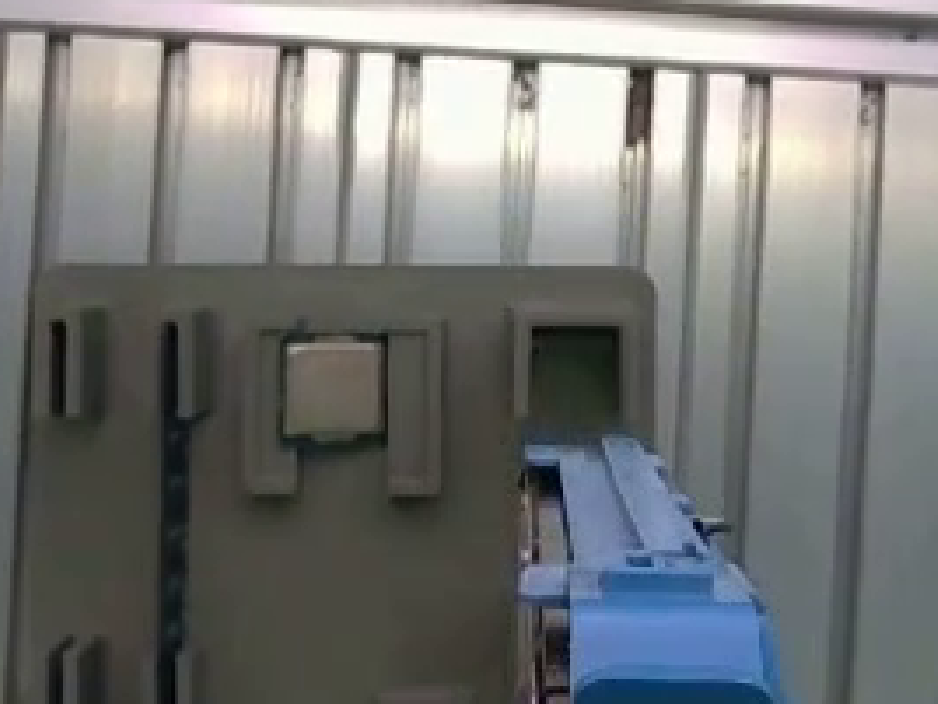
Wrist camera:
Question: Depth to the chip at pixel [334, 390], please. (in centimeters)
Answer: about 45.6 cm

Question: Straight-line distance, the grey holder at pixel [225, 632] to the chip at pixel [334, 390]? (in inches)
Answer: about 3.5 in

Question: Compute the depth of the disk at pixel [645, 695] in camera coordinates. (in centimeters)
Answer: about 12.4 cm

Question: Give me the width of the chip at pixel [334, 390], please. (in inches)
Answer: about 1.3 in

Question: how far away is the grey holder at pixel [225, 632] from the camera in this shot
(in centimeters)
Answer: about 46.3 cm

